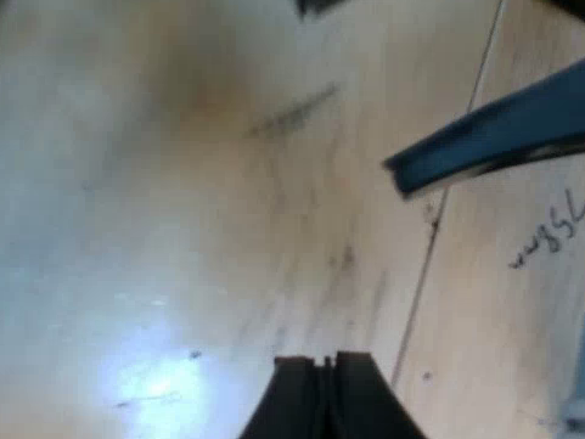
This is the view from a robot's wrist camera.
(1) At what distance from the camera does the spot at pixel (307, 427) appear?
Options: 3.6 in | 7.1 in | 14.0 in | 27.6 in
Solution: 3.6 in
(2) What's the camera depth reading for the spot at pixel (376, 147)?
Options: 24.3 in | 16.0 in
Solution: 16.0 in
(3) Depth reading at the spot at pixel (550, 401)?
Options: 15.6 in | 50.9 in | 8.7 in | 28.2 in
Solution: 15.6 in
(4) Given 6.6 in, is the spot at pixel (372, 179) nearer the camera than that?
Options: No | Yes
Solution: No
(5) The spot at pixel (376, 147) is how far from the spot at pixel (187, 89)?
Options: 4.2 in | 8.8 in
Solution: 4.2 in
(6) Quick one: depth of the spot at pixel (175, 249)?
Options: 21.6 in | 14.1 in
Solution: 14.1 in
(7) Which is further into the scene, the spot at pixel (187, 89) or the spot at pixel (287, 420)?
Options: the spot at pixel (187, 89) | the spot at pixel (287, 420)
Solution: the spot at pixel (187, 89)
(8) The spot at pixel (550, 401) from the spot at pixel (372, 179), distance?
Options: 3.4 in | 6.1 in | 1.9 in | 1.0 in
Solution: 6.1 in
